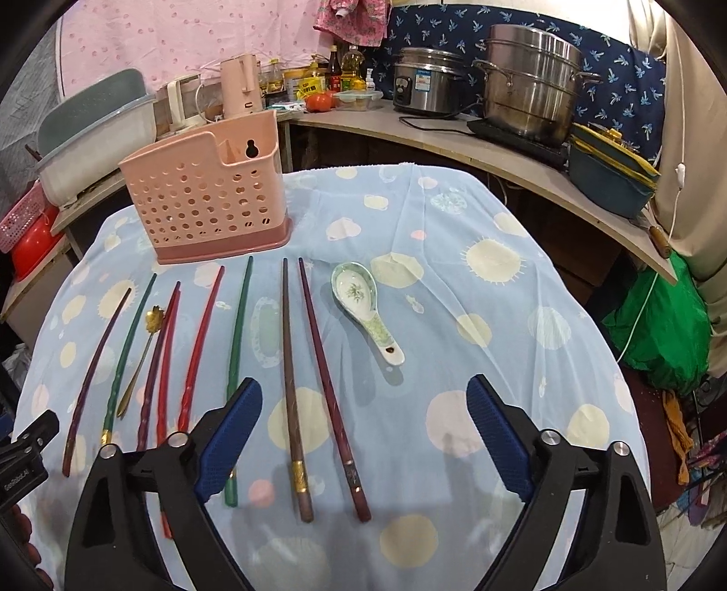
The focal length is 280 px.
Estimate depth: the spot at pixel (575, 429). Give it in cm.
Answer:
I'd say 15.5 cm.
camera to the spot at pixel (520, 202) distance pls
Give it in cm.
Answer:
That's 54.8 cm.
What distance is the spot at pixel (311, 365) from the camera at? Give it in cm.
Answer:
20.5 cm or so.
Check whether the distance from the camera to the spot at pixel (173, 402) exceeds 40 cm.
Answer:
No
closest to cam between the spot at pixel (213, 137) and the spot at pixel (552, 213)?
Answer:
The spot at pixel (213, 137) is in front.
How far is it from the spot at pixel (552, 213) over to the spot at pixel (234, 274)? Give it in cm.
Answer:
Approximately 63.6 cm.
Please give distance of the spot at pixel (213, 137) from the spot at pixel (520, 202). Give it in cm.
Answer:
Estimated: 61.3 cm.
